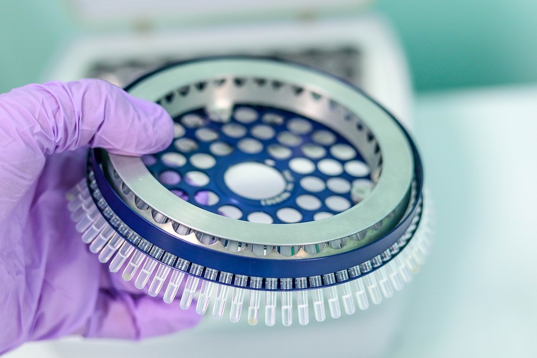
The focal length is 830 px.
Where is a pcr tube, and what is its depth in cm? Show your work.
Position in the image: (191, 286)
Edge pixels: (183, 309), (198, 264)
Size in pixels = √((198 − 183)² + (309 − 264)²) = 47 px
Actual size ≈ 1.8 cm
Distance from the camera = focal length × actual size ÷ size in pixels = 830 × 1.8 ÷ 47 = 31.8 cm
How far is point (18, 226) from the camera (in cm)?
34.3
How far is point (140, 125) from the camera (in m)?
0.334
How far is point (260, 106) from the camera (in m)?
0.406
